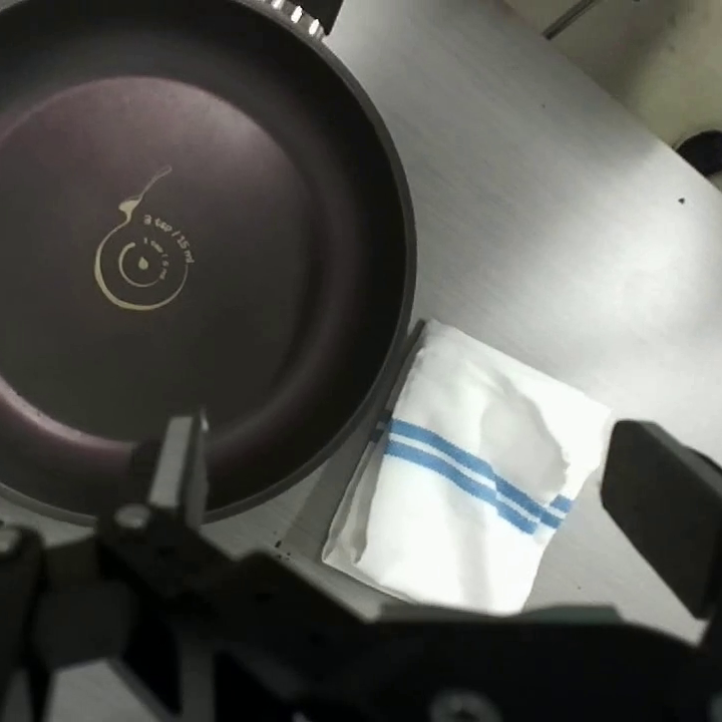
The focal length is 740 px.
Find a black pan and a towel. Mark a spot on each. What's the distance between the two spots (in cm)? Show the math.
Black pan: at (135, 217), depth ~ 46.6 cm
Towel: at (483, 457), depth ~ 50.0 cm
Gap in the image plane ~ 27.9 cm
Depth gap = 50.0 - 46.6 = 3.4 cm
Total distance = sqrt(gap in the image plane**2 + depth gap**2) = sqrt(27.9**2 + 3.4**2) = 28.1 cm
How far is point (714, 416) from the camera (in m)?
0.541
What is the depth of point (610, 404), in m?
0.528
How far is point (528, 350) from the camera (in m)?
0.517
